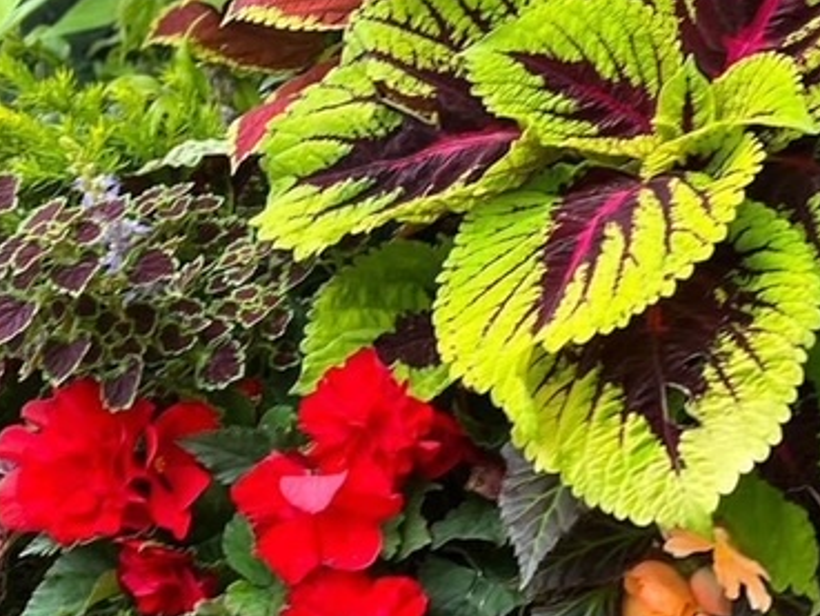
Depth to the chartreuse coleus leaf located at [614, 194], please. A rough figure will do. 1.2 meters
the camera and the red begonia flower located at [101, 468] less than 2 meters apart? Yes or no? Yes
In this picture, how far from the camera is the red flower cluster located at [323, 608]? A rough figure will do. 1.2 meters
